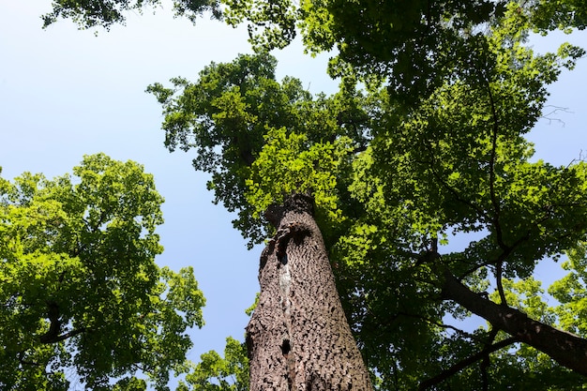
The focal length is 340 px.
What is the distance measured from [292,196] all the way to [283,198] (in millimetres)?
215

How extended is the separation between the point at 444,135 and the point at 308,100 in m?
9.63

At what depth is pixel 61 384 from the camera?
9.84 meters

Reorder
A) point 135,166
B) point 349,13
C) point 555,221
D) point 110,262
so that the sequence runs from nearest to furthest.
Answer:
point 349,13
point 555,221
point 110,262
point 135,166

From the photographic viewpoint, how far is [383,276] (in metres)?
7.71

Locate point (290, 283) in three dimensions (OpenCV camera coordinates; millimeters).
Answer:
(-46, 1241, 4852)

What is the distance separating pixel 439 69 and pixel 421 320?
17.5 ft

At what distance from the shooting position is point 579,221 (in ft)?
23.3

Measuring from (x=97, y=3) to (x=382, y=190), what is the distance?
41.3ft

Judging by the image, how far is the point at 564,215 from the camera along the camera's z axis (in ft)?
23.6

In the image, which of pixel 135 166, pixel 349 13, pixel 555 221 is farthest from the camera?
pixel 135 166

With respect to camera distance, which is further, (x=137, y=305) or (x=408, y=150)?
(x=137, y=305)

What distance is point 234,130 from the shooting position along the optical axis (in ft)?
42.4

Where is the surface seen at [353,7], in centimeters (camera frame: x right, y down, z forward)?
(97, -308, 562)

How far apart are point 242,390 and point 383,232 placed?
10.1 m

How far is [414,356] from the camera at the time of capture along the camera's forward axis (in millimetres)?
7957

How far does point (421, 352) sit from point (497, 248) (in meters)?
4.06

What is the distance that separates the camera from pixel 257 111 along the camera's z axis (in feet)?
45.0

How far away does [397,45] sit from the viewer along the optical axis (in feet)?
18.2

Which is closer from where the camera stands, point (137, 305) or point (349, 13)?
point (349, 13)

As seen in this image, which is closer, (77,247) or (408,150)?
(408,150)

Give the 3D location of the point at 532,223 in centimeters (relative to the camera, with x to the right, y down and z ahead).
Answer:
(508, 60, 733)

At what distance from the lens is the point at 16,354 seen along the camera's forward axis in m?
8.40
